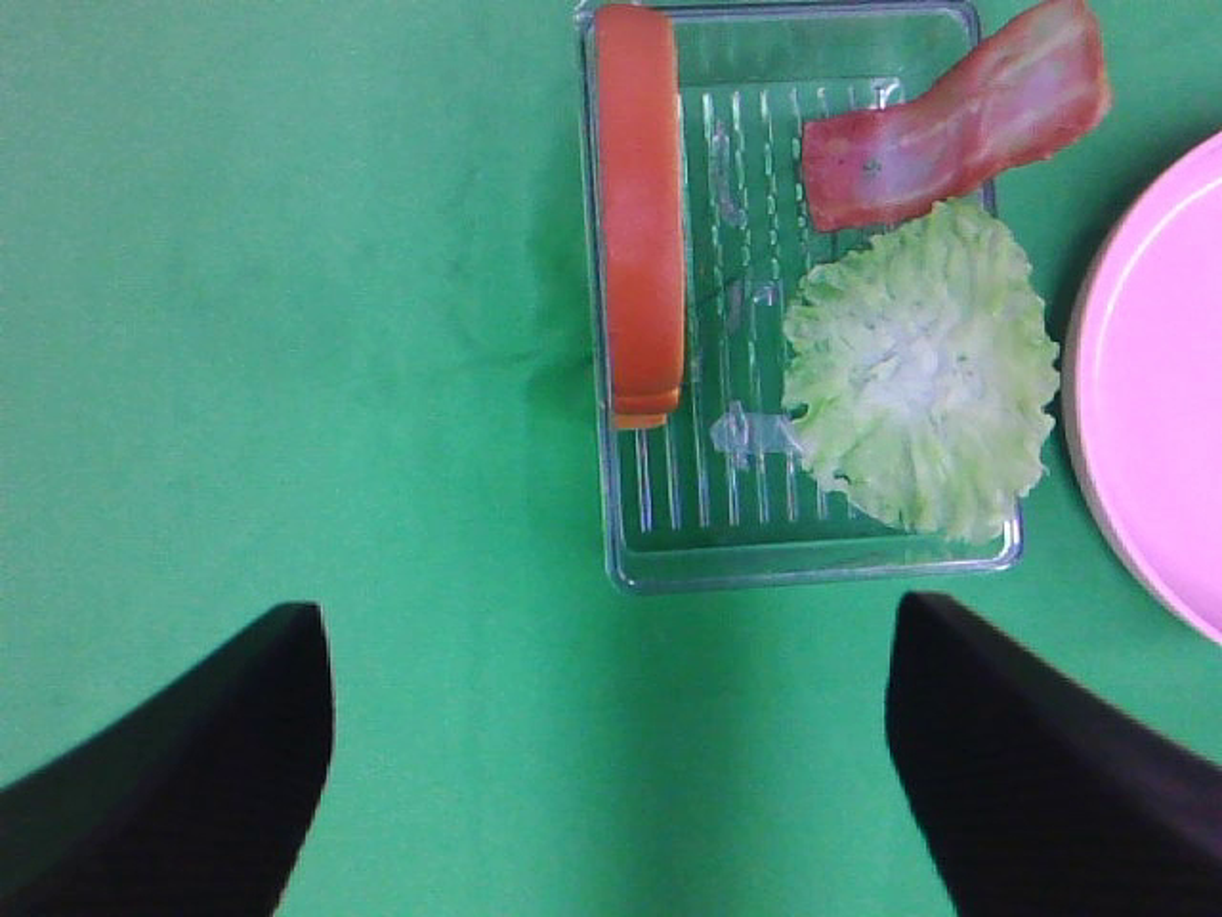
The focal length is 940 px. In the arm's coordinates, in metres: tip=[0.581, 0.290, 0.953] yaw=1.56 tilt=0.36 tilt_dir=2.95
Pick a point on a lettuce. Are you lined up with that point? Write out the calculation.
Lettuce: at (923, 381)
Spot straight below the gripper: (552, 497)
Error right in the picture ≈ 0.133 m
Error up in the picture ≈ 0.045 m
Picture right, in the arm's axes = (cos(yaw), sin(yaw)) = (cos(1.56), sin(1.56)) = (0.011, 1.000)
Picture up, in the arm's axes = (-sin(yaw), cos(yaw)) = (-1.000, 0.011)
Move = error right · picture right + error up · picture up = 0.133 · (0.011, 1.000) + 0.045 · (-1.000, 0.011) = (-0.044, 0.133) m
New position = tip + move = (0.581, 0.290) + (-0.044, 0.133) = (0.537, 0.423) m
Length of the move = √((-0.044)² + 0.133²) = 0.140 m
Lined up (within 0.02 m)? 0.140 ≥ 0.02, so no
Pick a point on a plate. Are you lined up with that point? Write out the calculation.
Plate: at (1142, 354)
Spot straight below the gripper: (552, 497)
Error right in the picture ≈ 0.216 m
Error up in the picture ≈ 0.057 m
Picture right, in the arm's axes = (cos(yaw), sin(yaw)) = (cos(1.56), sin(1.56)) = (0.011, 1.000)
Picture up, in the arm's axes = (-sin(yaw), cos(yaw)) = (-1.000, 0.011)
Move = error right · picture right + error up · picture up = 0.216 · (0.011, 1.000) + 0.057 · (-1.000, 0.011) = (-0.055, 0.217) m
New position = tip + move = (0.581, 0.290) + (-0.055, 0.217) = (0.526, 0.507) m
Length of the move = √((-0.055)² + 0.217²) = 0.224 m
Lined up (within 0.02 m)? 0.224 ≥ 0.02, so no
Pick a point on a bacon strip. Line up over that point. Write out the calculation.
Bacon strip: at (1028, 90)
Spot straight below the gripper: (552, 497)
Error right in the picture ≈ 0.139 m
Error up in the picture ≈ 0.132 m
Picture right, in the arm's axes = (cos(yaw), sin(yaw)) = (cos(1.56), sin(1.56)) = (0.011, 1.000)
Picture up, in the arm's axes = (-sin(yaw), cos(yaw)) = (-1.000, 0.011)
Move = error right · picture right + error up · picture up = 0.139 · (0.011, 1.000) + 0.132 · (-1.000, 0.011) = (-0.130, 0.140) m
New position = tip + move = (0.581, 0.290) + (-0.130, 0.140) = (0.451, 0.430) m
Length of the move = √((-0.130)² + 0.140²) = 0.191 m
Lined up already (within 0.02 m)? 0.191 ≥ 0.02, so no
